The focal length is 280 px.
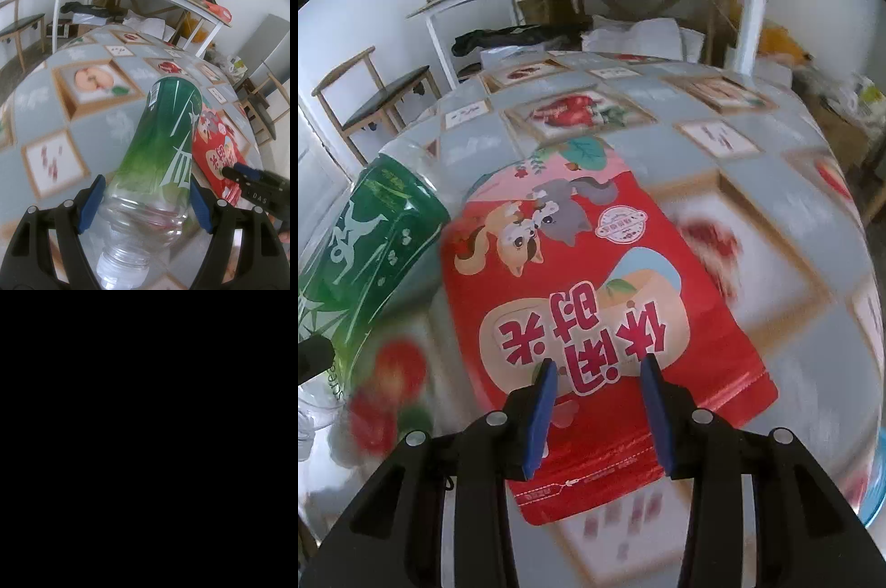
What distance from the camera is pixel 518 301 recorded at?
14.0cm

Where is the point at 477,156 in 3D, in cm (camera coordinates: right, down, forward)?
(-10.7, -12.8, 22.2)

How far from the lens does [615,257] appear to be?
0.472ft

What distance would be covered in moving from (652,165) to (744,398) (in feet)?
0.567

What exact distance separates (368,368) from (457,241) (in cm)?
10.9

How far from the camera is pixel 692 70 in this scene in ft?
1.025

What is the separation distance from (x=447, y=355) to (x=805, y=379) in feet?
0.658

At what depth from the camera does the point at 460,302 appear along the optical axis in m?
0.145

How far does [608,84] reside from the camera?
0.279 metres

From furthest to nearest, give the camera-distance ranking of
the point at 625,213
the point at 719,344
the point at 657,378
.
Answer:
the point at 625,213, the point at 719,344, the point at 657,378

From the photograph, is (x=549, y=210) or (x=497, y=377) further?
(x=549, y=210)

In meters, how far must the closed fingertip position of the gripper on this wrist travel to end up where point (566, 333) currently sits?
0.025

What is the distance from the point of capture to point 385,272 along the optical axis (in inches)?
4.75

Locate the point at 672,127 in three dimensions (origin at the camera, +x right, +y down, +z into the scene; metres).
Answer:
(0.075, -0.157, 0.221)

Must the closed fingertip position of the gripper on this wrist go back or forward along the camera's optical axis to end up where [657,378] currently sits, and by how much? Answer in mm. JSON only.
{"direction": "back", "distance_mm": 29}

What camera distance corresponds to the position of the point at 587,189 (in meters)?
0.164

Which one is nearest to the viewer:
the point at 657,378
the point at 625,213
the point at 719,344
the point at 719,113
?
the point at 657,378

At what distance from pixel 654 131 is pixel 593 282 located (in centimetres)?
17.2

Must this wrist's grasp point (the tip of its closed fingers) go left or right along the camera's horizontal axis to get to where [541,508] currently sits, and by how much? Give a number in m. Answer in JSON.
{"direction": "left", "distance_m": 0.026}

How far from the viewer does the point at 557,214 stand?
15.7 cm

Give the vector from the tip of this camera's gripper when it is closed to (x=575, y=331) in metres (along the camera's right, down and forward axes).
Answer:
(-0.011, -0.021, 0.002)

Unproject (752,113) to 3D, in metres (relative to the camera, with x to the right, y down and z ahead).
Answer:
(0.190, -0.217, 0.239)

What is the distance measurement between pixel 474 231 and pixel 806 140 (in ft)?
1.153

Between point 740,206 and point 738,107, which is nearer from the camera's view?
point 740,206

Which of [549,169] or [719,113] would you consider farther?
[719,113]

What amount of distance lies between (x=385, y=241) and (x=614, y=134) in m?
0.200

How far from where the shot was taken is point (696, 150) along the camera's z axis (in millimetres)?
202
